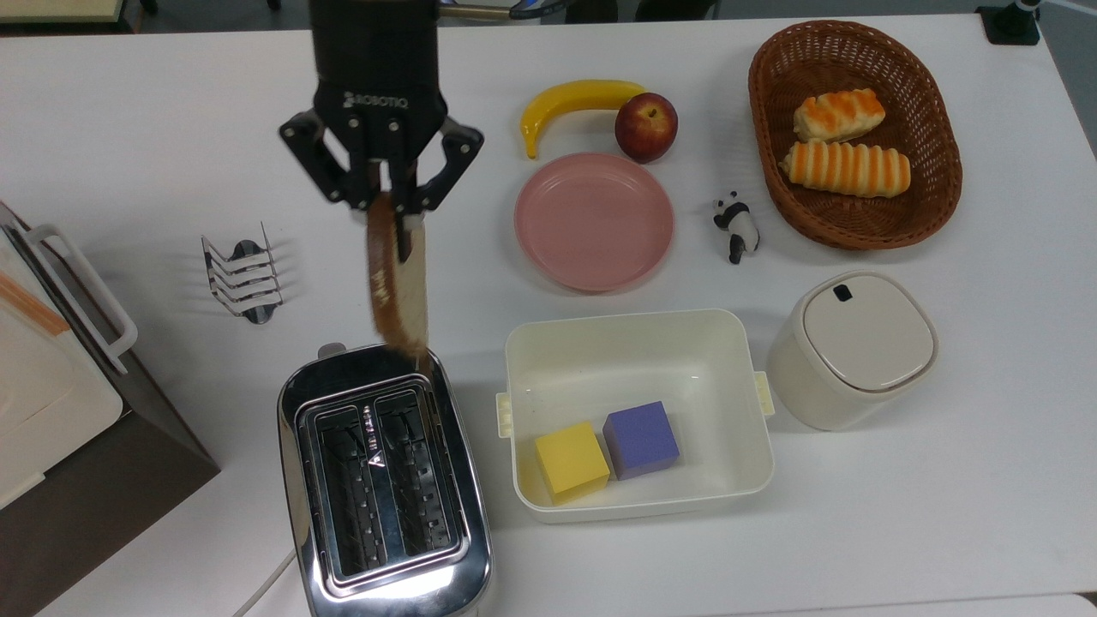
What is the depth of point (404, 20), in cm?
43.0
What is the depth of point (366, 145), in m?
0.489
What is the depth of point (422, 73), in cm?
45.5
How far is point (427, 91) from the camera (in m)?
0.469
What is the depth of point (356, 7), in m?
0.447
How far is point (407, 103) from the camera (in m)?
0.473
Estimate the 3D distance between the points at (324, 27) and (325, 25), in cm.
0.3
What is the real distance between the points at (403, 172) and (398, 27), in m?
0.094
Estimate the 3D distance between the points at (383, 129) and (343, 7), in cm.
7.8
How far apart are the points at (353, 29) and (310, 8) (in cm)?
3.5
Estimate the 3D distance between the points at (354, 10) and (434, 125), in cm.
8.3
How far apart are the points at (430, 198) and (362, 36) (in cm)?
11.3
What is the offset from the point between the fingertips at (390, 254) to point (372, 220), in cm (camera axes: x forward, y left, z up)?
-2.5, 0.7, 2.2
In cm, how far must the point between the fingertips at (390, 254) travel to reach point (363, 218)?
3.5
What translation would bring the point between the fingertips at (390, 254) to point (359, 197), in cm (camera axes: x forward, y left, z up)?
-3.5, 1.3, 3.6
